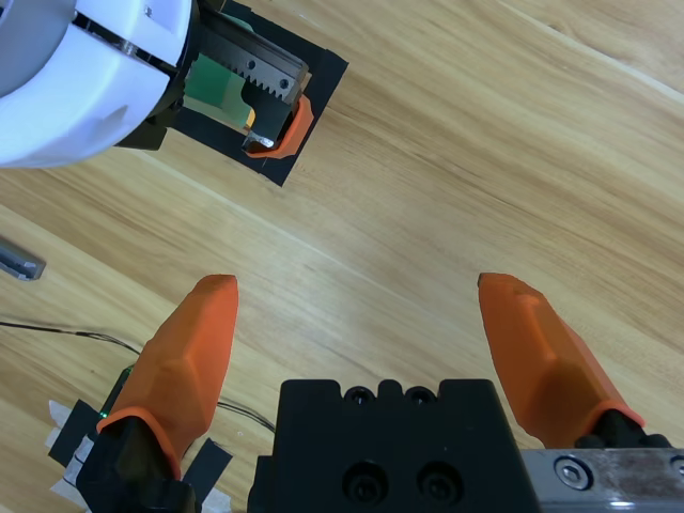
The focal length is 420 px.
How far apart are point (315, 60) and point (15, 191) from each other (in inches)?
10.10

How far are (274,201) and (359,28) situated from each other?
14.0cm

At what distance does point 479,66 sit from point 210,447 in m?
0.352

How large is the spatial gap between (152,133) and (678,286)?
0.350m

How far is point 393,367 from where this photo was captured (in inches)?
12.46

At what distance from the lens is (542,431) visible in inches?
4.34

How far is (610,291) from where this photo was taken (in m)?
0.302

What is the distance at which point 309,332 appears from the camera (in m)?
0.319

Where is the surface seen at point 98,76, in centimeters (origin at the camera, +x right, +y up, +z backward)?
(-4.9, 3.8, -8.4)

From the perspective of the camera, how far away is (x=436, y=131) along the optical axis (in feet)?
0.992

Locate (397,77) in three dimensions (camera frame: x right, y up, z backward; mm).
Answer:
(40, 136, -302)

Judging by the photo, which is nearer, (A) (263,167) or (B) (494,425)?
(B) (494,425)

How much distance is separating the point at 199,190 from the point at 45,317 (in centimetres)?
16.4

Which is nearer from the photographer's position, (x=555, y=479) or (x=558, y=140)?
(x=555, y=479)

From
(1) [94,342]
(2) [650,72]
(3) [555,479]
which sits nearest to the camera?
(3) [555,479]

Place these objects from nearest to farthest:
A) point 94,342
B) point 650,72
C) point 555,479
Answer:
point 555,479 → point 650,72 → point 94,342

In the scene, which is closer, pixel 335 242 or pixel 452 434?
pixel 452 434

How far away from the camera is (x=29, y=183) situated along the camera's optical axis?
1.069ft

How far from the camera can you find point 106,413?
33.3 cm

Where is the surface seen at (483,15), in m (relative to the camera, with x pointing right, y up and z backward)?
(0.101, 0.177, -0.294)

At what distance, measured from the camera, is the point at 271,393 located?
324 mm

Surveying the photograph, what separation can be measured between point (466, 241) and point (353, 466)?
0.258m

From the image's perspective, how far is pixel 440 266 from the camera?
30.9 cm
